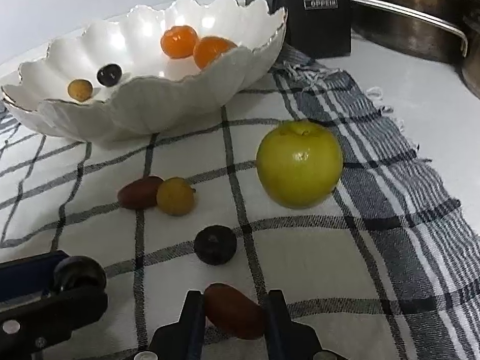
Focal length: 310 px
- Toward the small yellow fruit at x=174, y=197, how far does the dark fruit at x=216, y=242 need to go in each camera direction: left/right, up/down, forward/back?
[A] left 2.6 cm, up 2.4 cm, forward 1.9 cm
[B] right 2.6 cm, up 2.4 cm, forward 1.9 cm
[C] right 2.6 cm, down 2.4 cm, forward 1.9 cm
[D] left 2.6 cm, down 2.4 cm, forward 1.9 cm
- A
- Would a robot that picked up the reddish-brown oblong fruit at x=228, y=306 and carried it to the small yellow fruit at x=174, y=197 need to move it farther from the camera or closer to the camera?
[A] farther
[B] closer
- A
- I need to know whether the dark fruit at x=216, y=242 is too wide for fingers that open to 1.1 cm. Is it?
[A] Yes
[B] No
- A
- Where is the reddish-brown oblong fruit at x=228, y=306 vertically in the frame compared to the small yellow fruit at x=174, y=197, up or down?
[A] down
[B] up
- A
